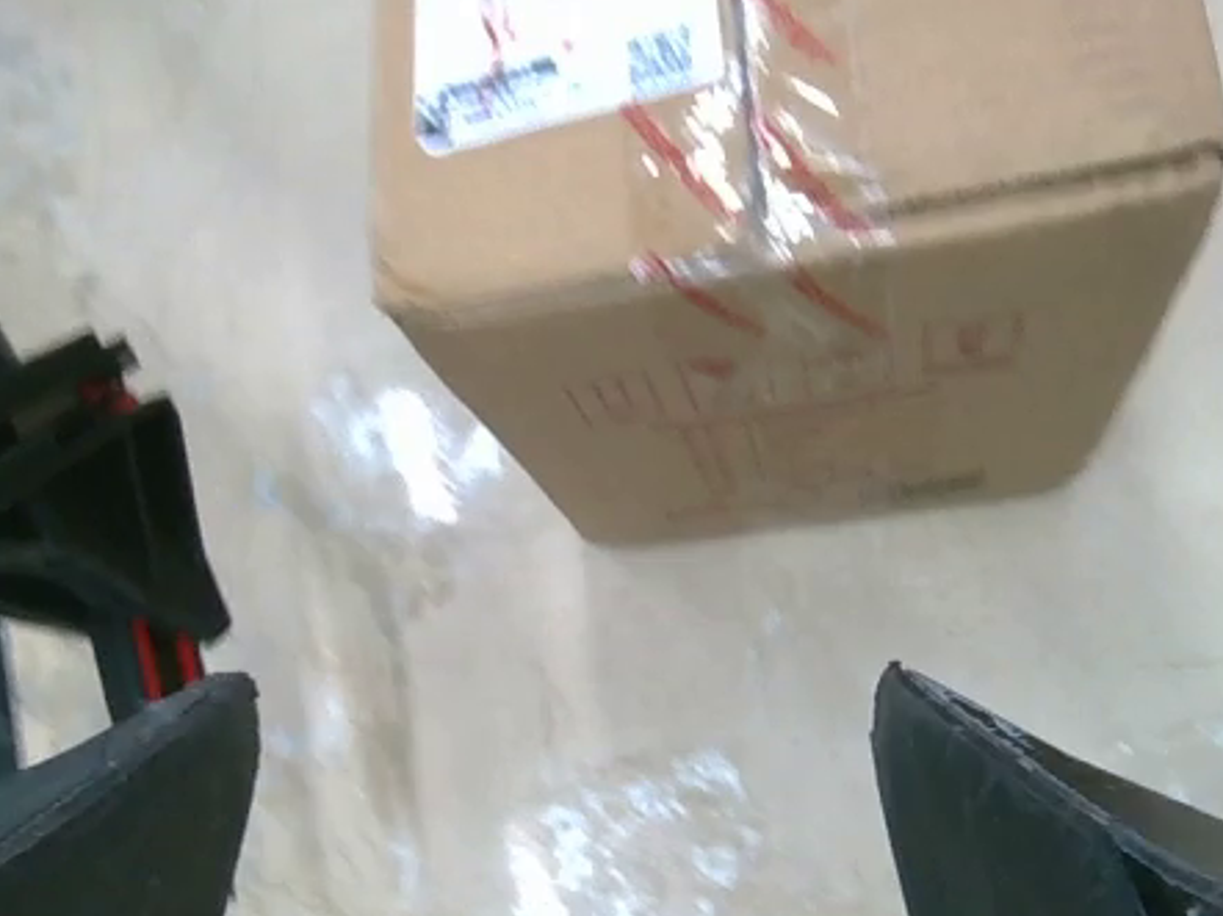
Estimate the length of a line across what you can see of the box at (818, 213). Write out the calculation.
Physical size ≈ 18.3 cm
Edges: (374, 213), (1210, 213)
Size in pixels = 1210 − 374 = 836 px
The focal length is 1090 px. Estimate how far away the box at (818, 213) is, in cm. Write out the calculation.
Depth = focal length × physical size / size in pixels = 1090 × 18.3 / 836 = 23.9 cm
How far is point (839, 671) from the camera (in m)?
0.387
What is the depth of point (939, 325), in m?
0.256
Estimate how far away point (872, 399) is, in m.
0.296
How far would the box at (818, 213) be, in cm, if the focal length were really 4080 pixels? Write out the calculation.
Depth = focal length × physical size / size in pixels = 4080 × 18.3 / 836 = 89.3 cm
